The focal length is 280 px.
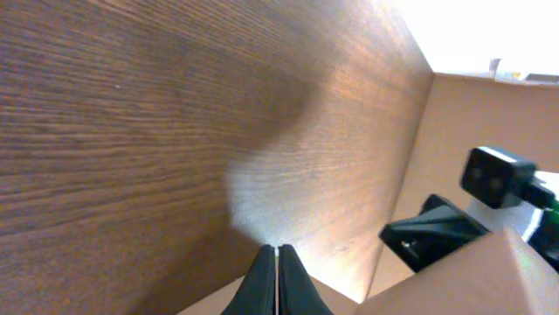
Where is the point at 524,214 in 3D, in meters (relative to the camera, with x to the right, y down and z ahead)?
(0.201, 0.046, 0.231)

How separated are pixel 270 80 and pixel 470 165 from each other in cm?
19.2

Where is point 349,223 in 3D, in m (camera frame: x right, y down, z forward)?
(0.126, 0.119, 0.516)

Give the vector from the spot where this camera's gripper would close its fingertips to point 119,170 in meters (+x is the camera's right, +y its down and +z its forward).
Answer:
(-0.083, -0.028, 0.052)

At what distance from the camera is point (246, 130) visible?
0.722 ft

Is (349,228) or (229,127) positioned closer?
(229,127)

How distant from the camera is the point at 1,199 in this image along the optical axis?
0.368 feet

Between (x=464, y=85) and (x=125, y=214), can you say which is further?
(x=464, y=85)

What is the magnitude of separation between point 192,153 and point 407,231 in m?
0.171

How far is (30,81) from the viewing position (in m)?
0.110

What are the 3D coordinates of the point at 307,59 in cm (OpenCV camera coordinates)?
(2.5, -9.1, 26.2)

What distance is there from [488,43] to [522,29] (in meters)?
0.078

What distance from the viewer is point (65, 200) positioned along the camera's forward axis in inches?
5.15

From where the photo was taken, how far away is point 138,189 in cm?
15.9

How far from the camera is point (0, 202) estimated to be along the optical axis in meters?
0.112

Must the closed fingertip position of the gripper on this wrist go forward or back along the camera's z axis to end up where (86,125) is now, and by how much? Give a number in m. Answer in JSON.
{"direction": "forward", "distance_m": 0.034}

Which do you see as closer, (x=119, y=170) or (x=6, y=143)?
(x=6, y=143)

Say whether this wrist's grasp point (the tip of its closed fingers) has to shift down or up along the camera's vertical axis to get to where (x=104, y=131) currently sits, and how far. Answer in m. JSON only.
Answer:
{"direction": "up", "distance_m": 0.047}

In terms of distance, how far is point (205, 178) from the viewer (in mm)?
198

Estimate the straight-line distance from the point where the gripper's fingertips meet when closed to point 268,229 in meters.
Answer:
0.195

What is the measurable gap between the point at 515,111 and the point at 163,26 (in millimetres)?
879

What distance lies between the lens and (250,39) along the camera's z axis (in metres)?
0.198

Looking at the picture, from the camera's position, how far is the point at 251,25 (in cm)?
19.5

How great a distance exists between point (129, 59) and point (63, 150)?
52 millimetres

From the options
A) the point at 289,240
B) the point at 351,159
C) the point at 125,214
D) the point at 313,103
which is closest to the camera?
the point at 125,214

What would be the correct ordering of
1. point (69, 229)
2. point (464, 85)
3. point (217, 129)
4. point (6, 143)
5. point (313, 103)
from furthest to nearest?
1. point (464, 85)
2. point (313, 103)
3. point (217, 129)
4. point (69, 229)
5. point (6, 143)

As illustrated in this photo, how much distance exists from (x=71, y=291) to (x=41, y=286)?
15 millimetres
